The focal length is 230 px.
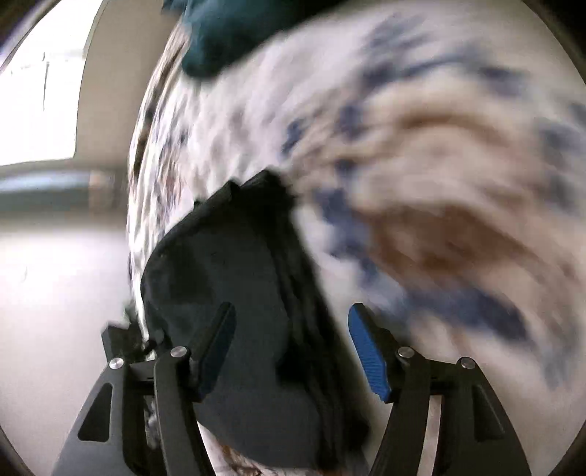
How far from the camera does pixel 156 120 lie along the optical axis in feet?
1.29

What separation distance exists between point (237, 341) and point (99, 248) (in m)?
2.27

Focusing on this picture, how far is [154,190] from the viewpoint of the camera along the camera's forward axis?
358 millimetres

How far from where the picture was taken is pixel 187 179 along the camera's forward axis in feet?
0.81

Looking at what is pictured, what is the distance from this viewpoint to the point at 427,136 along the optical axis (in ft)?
0.26

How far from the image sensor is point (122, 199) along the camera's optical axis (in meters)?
1.72

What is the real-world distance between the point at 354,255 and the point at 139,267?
0.56 metres

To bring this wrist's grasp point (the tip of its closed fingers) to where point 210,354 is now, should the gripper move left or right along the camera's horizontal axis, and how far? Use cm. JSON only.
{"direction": "left", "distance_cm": 3.1}

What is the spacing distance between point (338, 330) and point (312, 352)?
2.4 centimetres

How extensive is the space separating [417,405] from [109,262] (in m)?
2.34

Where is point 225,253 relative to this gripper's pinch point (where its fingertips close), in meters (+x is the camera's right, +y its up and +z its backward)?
(-0.052, 0.032, -0.037)

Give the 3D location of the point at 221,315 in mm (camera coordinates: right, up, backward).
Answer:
(-32, -31, -98)

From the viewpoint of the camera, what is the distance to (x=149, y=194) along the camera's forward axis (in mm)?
387

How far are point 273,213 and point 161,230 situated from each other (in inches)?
11.09

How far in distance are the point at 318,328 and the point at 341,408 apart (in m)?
0.06

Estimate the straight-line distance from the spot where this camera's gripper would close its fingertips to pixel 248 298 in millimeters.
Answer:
42

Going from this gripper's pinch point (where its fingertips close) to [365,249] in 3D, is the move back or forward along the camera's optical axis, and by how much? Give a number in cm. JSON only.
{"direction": "back", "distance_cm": 2.3}

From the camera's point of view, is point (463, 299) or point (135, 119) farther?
point (135, 119)

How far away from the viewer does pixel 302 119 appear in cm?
12.4

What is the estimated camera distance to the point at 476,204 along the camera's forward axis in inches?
2.67

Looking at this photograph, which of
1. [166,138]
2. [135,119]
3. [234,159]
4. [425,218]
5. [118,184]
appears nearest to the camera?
[425,218]

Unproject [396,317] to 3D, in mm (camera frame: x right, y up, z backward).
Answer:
(51, -33, -95)

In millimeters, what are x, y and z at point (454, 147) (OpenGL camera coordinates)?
(72, 44, -71)

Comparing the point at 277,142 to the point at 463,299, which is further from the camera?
the point at 277,142

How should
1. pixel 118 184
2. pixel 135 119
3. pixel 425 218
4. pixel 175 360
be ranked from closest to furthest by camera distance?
pixel 175 360
pixel 425 218
pixel 135 119
pixel 118 184

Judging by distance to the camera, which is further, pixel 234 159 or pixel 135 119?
pixel 135 119

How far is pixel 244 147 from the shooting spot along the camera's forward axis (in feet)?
0.54
